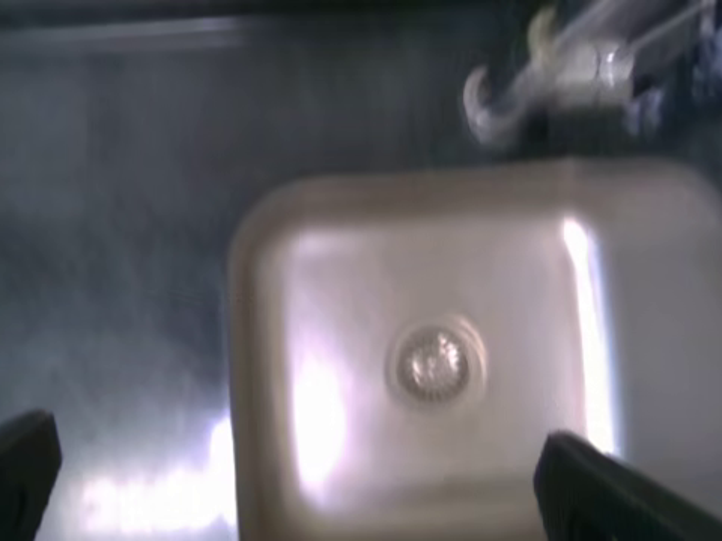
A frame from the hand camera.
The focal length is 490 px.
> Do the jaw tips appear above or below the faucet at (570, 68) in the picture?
below
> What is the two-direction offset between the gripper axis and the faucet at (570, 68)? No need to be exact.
20 centimeters to the right / 4 centimeters up
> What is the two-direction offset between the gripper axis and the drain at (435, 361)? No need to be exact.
11 centimeters to the right / 17 centimeters down
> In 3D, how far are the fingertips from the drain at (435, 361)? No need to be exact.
32 centimeters
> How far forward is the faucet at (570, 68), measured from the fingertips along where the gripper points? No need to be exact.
33 centimeters
